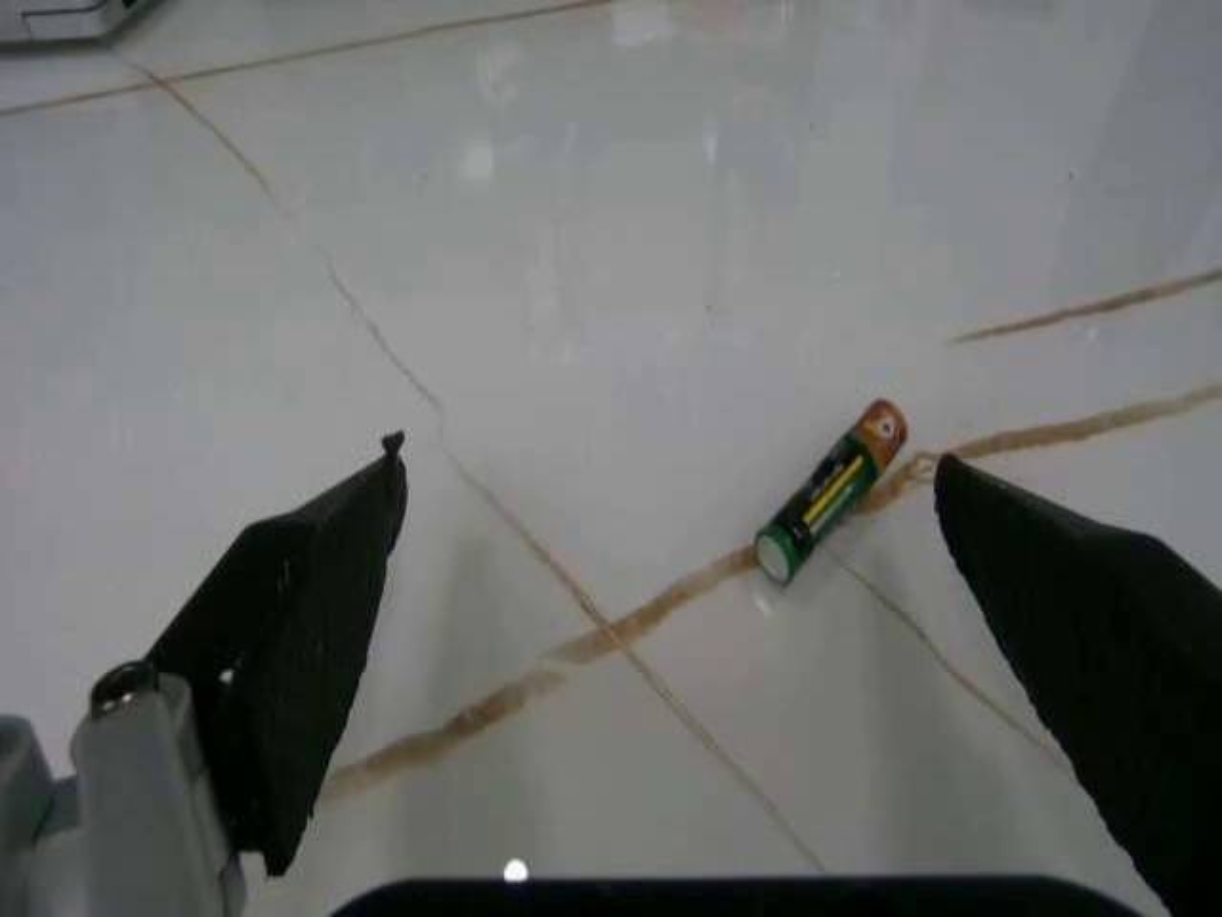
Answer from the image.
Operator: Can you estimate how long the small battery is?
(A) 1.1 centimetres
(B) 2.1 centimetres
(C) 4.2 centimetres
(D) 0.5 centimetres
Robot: (C)
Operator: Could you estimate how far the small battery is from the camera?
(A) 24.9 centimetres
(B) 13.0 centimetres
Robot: (B)
